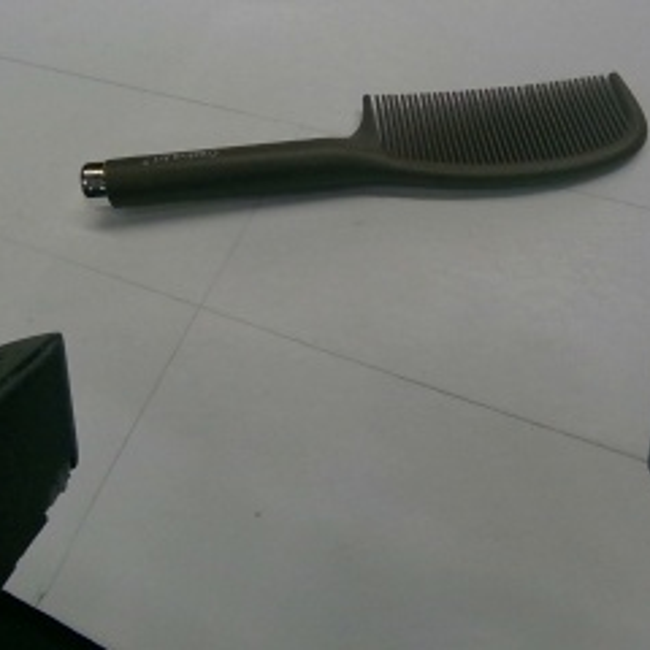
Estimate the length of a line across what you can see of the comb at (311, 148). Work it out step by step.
Real size ≈ 21.6 cm
Edge pixels: (86, 169), (642, 119)
Size in pixels = √((642 - 86)² + (169 - 119)²) = 558 px
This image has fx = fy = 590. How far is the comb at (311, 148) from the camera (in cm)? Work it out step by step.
Depth = focal length · real size / size in pixels = 590 · 21.6 / 558 = 22.8 cm
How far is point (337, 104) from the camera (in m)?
0.253
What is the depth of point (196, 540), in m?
0.180
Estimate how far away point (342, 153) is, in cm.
22.3
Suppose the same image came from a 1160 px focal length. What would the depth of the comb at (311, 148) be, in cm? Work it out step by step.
Depth = focal length · real size / size in pixels = 1160 · 21.6 / 558 = 44.9 cm
